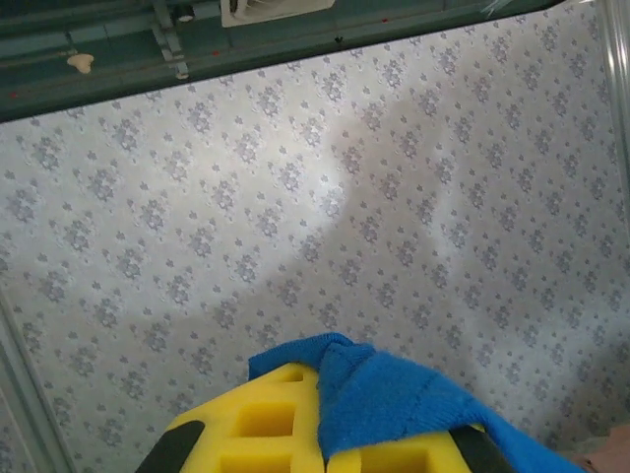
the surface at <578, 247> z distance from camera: 32.3 inches
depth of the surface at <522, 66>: 29.4 inches
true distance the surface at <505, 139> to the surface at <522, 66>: 5.7 inches
